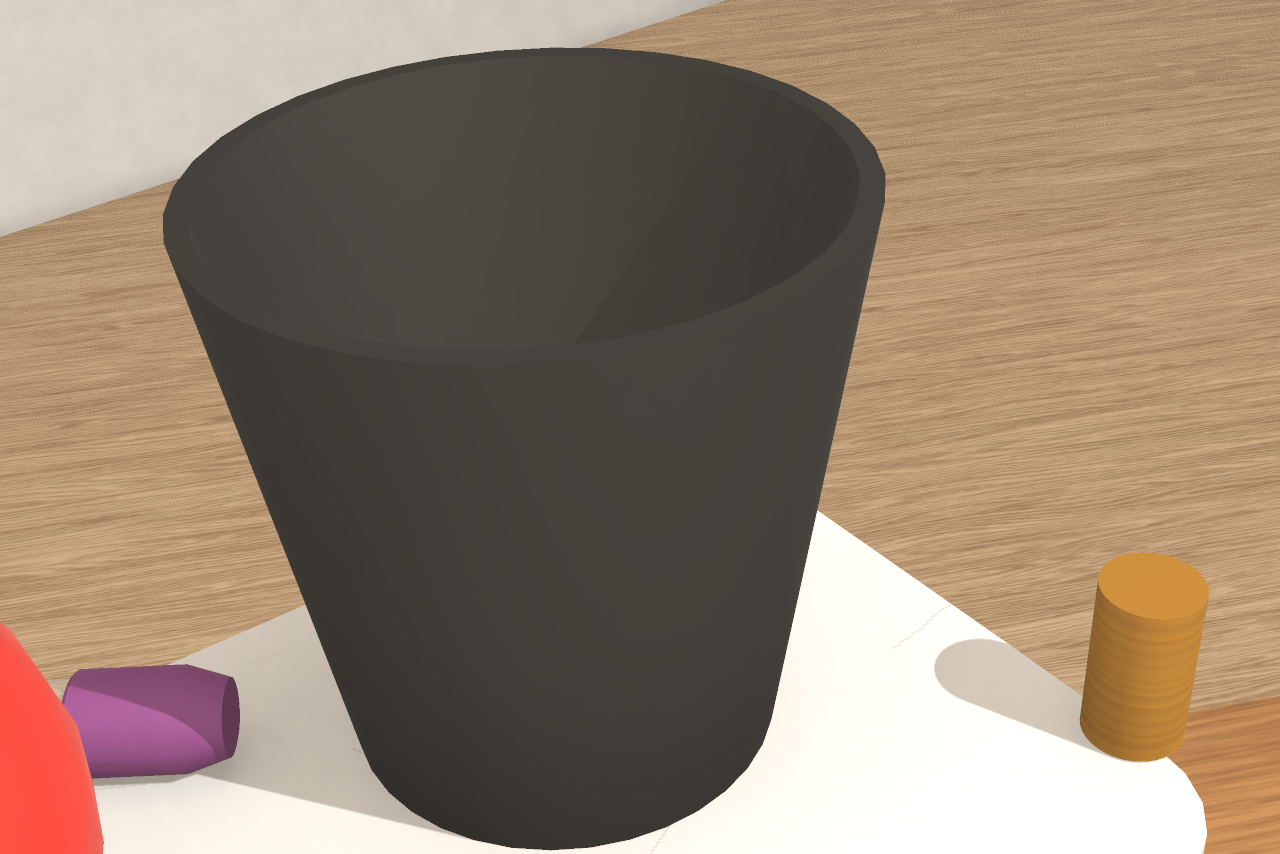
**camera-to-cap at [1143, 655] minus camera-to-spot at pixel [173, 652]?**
about -75.8 inches

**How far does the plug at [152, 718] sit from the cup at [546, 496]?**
about 3.2 inches

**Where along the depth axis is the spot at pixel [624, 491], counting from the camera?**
about 7.7 inches

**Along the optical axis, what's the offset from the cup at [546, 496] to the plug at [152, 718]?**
about 1.9 inches

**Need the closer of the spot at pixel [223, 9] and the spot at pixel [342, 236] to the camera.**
the spot at pixel [342, 236]

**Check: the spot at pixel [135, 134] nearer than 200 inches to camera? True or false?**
true

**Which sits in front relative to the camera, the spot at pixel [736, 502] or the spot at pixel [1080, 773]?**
the spot at pixel [736, 502]

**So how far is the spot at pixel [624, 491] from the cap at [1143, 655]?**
about 3.2 inches

